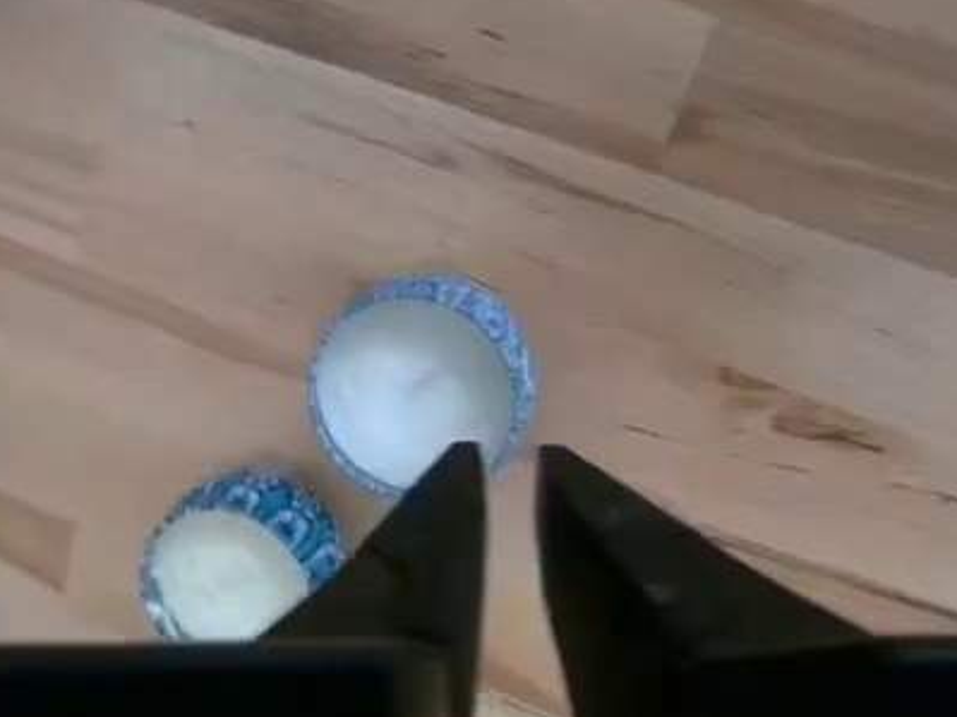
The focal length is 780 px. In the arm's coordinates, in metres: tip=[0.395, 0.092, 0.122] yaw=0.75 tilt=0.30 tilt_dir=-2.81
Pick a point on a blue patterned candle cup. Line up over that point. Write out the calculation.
Blue patterned candle cup: at (423, 377)
Going straight down, the gripper lands at: (599, 303)
Gap right in the image ≈ -0.044 m
Gap up in the image ≈ -0.018 m
Image right, in the arm's axes = (cos(yaw), sin(yaw)) = (cos(0.75), sin(0.75)) = (0.732, 0.682)
Image up, in the arm's axes = (-sin(yaw), cos(yaw)) = (-0.682, 0.732)
Move = gap right × image right + gap up × image up = -0.044 × (0.732, 0.682) + (-0.018) × (-0.682, 0.732) = (-0.020, -0.043) m
Goal = tip + move = (0.395, 0.092) + (-0.020, -0.043) = (0.375, 0.049) m
Distance to move = √((-0.020)² + (-0.043)²) = 0.047 m
Lined up before the move (within 0.02 m)? 0.047 ≥ 0.02, so no
